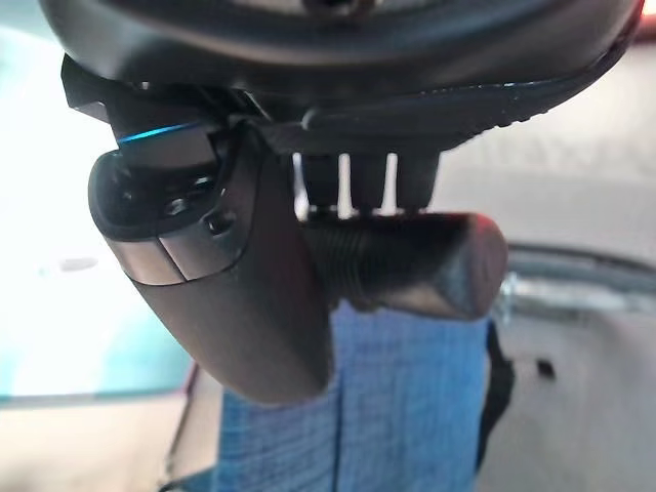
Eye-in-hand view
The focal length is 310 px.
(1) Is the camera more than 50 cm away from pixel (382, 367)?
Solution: no
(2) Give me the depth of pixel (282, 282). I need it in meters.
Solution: about 0.071 m
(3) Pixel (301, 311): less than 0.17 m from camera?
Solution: yes
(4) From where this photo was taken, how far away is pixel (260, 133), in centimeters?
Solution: about 6.5 cm
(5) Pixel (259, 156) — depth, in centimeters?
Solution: about 6.3 cm
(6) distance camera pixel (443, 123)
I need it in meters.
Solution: about 0.061 m
